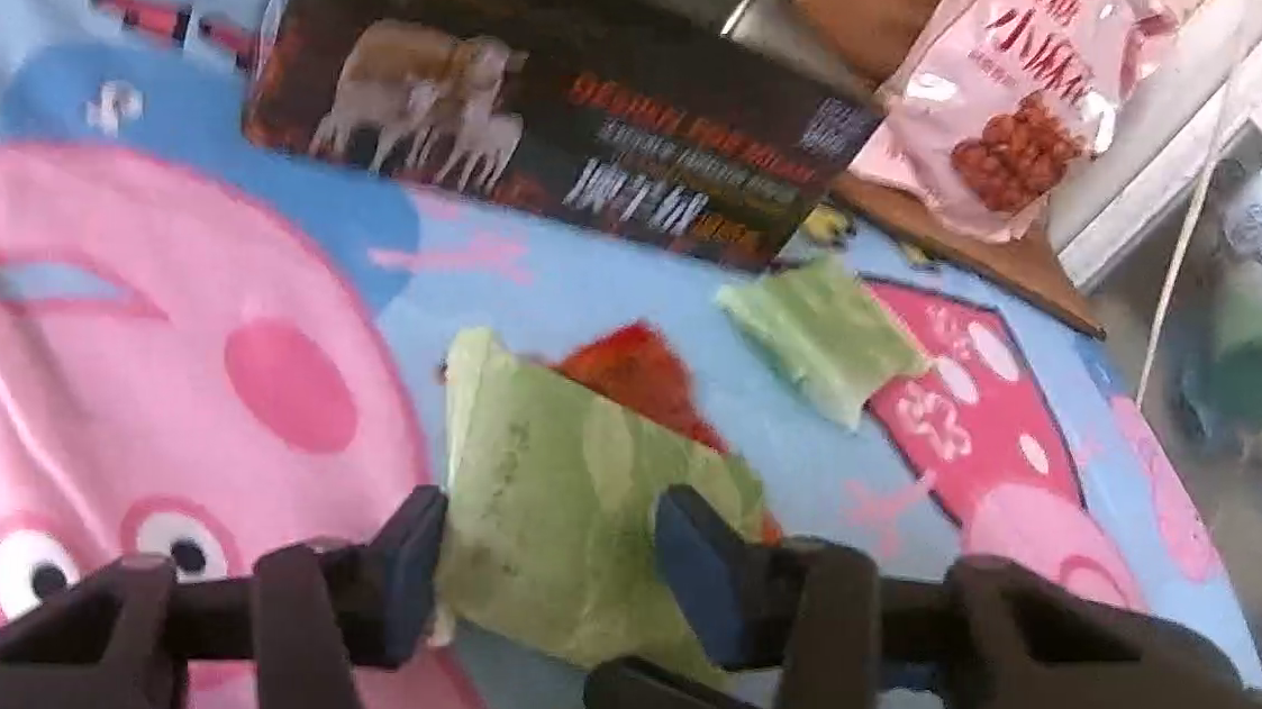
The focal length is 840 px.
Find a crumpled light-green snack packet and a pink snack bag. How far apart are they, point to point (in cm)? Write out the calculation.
Crumpled light-green snack packet: at (571, 497), depth ~ 15.0 cm
Pink snack bag: at (1020, 70), depth ~ 42.0 cm
Gap across the image ~ 31.5 cm
Depth gap = 42.0 - 15.0 = 27.0 cm
Total distance = sqrt(gap across the image**2 + depth gap**2) = sqrt(31.5**2 + 27.0**2) = 41.5 cm
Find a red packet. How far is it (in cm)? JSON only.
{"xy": [638, 373], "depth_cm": 22.2}
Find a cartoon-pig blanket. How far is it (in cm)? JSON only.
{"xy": [99, 328], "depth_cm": 15.7}
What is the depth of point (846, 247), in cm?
38.7
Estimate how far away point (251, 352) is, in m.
0.17
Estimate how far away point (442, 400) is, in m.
0.20
